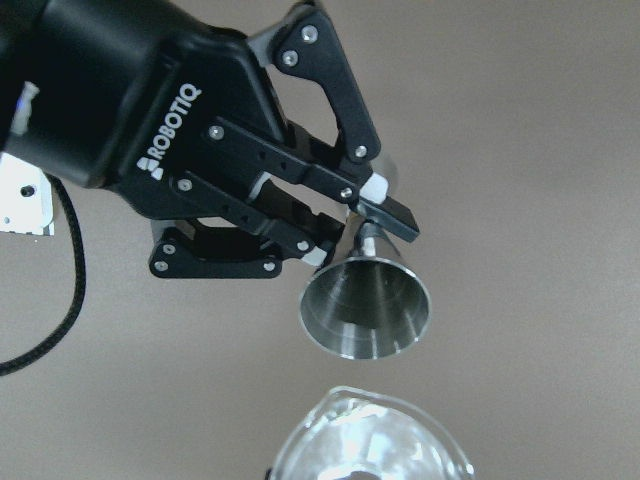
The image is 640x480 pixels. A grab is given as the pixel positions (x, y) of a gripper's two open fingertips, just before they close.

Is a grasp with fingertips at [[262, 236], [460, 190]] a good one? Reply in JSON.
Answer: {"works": false, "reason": "slips"}

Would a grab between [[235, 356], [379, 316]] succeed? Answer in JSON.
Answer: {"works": false, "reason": "finger_hits_object"}

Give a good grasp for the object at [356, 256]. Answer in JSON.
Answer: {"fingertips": [[280, 268], [445, 233]]}

